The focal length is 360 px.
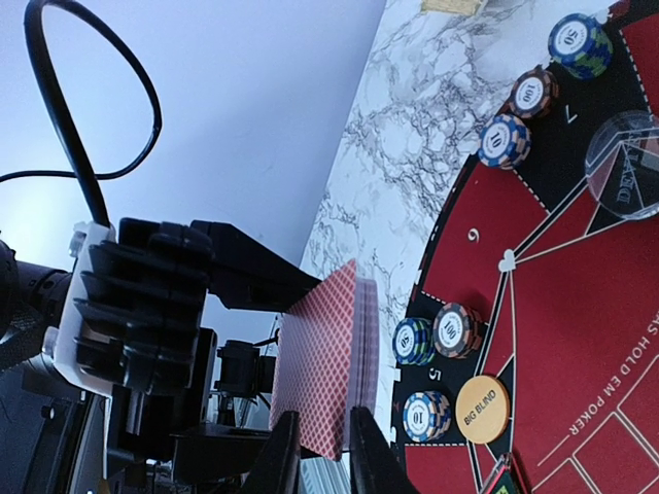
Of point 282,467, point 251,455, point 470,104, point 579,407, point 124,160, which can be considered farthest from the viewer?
point 124,160

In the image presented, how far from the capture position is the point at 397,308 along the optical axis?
343 mm

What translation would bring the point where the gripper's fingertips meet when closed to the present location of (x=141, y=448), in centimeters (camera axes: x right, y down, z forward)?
(-7.0, 2.7, 1.6)

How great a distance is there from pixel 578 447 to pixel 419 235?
0.237 meters

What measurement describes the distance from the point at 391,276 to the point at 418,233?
0.190 ft

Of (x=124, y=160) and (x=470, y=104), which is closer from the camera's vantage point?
(x=470, y=104)

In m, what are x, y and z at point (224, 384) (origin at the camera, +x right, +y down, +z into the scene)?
(-0.139, 0.202, 0.474)

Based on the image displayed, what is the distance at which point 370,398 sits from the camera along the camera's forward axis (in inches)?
4.08

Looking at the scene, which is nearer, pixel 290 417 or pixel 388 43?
pixel 290 417

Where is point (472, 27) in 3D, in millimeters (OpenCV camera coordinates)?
(156, -224, 297)

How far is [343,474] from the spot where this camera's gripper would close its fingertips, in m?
0.340

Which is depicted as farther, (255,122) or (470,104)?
(255,122)

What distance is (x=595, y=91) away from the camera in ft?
0.539

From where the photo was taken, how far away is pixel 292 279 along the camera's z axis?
154mm

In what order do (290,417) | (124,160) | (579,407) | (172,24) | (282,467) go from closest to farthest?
(282,467) → (290,417) → (579,407) → (172,24) → (124,160)

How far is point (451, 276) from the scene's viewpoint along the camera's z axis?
276 millimetres

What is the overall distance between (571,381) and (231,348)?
0.446 metres

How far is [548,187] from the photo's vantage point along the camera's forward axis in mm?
198

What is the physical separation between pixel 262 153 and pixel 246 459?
0.565 m

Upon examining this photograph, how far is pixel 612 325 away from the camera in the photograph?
0.139 m

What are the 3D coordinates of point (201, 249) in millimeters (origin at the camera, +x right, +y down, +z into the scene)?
(-23, 1, 64)

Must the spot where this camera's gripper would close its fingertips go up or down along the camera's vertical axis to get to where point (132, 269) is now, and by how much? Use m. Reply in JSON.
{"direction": "up", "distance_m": 0.047}

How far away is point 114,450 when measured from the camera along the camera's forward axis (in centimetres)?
10.3

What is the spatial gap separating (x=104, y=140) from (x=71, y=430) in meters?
4.560

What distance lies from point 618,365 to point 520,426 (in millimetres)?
75

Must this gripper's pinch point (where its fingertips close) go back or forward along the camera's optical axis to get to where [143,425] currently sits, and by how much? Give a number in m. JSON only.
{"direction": "forward", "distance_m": 0.021}

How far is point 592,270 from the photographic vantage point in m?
0.158
